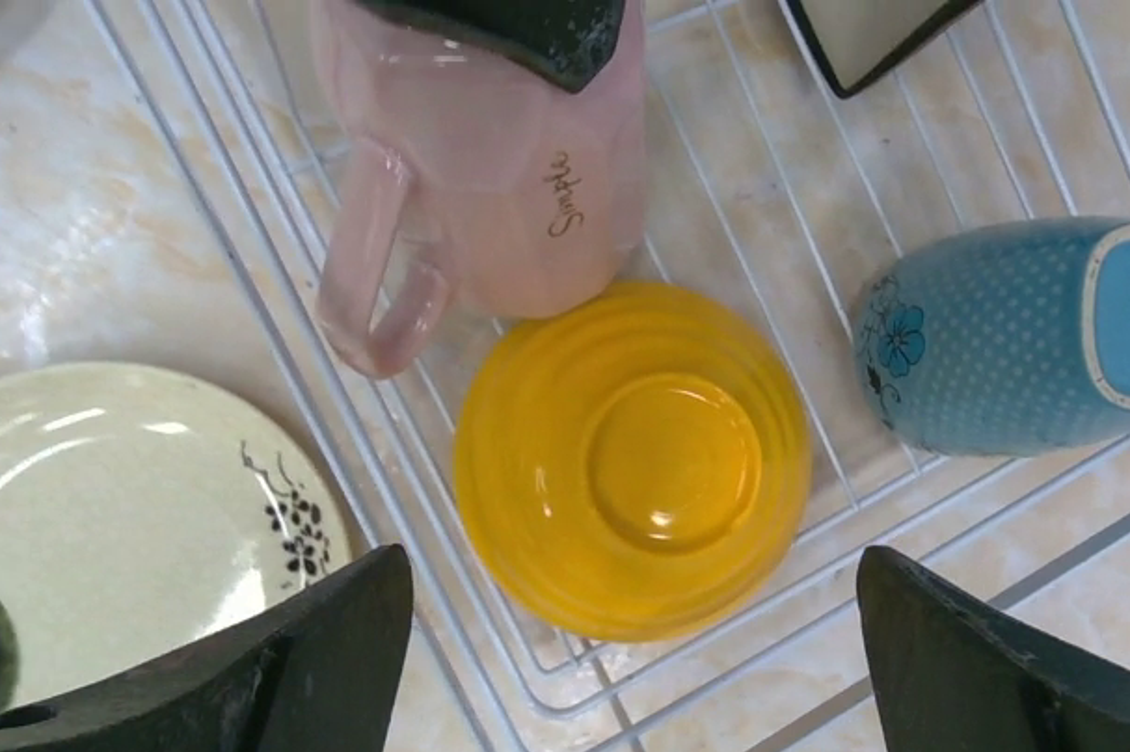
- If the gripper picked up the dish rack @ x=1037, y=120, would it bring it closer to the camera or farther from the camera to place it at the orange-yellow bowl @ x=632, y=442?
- Closer
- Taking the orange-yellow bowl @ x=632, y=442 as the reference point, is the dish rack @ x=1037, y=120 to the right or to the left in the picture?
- Right
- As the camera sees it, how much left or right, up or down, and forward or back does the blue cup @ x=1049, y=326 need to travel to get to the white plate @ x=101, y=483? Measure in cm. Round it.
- 29 cm to the left, 4 cm down, 5 cm forward
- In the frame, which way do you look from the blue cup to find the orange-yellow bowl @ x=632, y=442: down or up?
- Down
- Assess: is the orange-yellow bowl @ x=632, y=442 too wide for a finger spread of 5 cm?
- Yes
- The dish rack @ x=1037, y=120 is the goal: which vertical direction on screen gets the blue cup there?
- Up
